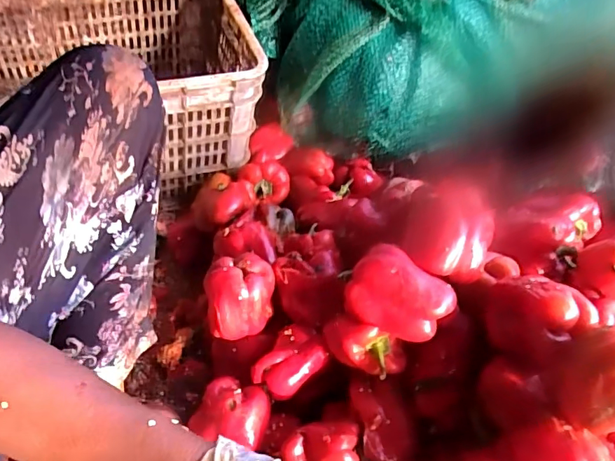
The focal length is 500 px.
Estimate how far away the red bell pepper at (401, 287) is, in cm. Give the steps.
Endpoints: (353, 268), (437, 329)
Real span ≈ 11.4 cm
Apparent span = √((437 - 353)² + (329 - 268)²) = 104 px
Distance from the camera = focal length · real span / apparent span = 500 · 11.4 / 104 = 54.8 cm
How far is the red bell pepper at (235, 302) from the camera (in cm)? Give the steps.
Endpoints: (241, 254), (241, 339)
Real span ≈ 11.3 cm
Apparent span = 339 - 254 = 85 px
Distance from the camera = focal length · real span / apparent span = 500 · 11.3 / 85 = 66.5 cm
